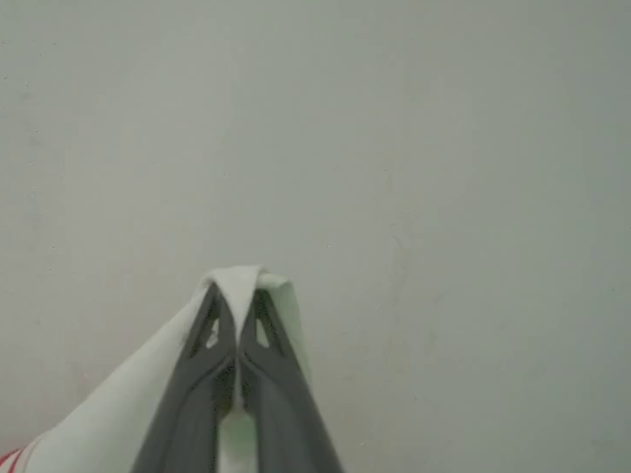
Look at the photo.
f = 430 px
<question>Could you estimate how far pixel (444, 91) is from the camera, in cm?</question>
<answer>Close to 30.1 cm.</answer>
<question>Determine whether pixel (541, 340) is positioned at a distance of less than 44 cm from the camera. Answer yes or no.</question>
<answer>yes</answer>
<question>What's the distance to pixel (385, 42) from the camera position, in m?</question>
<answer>Roughly 0.287 m.</answer>
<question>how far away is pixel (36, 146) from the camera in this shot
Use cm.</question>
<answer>24.4 cm, roughly.</answer>
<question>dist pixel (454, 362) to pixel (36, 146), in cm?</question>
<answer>~32.5 cm</answer>
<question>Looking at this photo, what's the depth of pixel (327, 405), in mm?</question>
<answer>Close to 316 mm.</answer>
